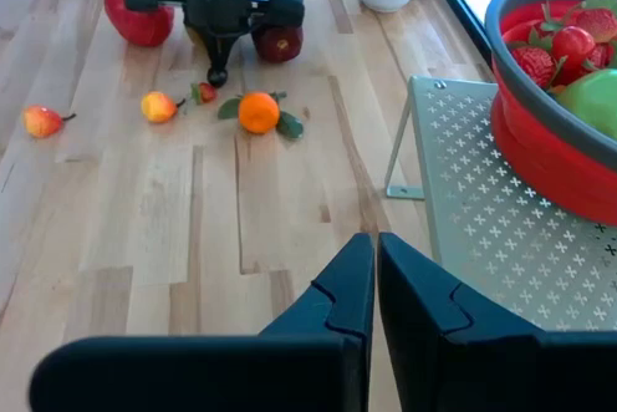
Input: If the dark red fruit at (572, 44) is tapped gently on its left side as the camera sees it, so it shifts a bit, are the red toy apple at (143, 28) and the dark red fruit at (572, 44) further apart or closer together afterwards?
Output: further apart
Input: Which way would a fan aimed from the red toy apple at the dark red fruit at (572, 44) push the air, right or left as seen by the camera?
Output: right
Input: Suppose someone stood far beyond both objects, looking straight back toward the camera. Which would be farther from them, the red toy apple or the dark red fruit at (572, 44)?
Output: the dark red fruit
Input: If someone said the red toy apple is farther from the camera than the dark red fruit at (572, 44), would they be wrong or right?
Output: right
